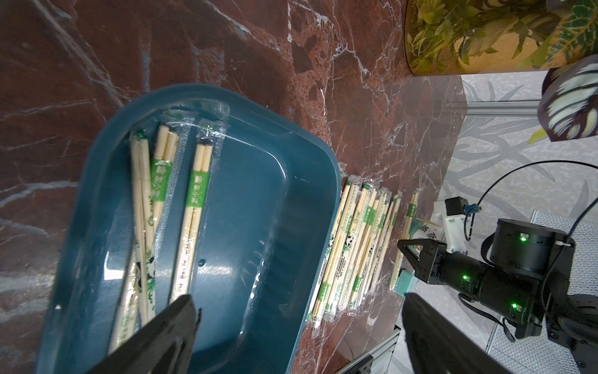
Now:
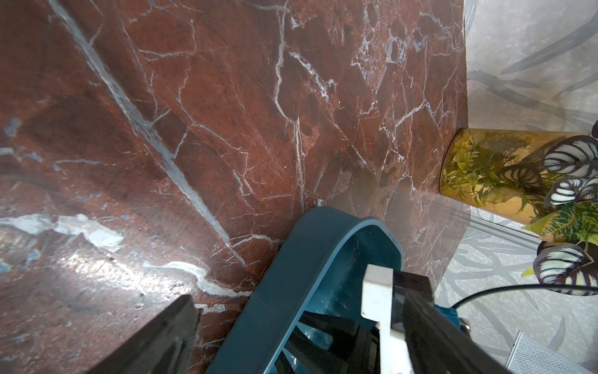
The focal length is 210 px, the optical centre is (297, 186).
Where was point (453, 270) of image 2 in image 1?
[455, 170]
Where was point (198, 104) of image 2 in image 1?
out of view
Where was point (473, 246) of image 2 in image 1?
[475, 136]
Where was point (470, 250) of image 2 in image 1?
[472, 142]
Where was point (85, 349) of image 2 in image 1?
out of view
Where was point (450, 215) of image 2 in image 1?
[436, 103]
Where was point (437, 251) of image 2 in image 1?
[428, 152]
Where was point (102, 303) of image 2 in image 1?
out of view
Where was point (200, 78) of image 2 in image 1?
out of view
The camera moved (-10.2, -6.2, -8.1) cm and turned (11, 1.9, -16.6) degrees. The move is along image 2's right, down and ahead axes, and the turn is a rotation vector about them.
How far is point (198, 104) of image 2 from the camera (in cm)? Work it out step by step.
In image 1: out of view, so can't triangulate
Estimated depth ≈ 13.5 cm
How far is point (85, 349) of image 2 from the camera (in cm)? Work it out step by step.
In image 1: out of view, so can't triangulate
Estimated depth ≈ 13.3 cm
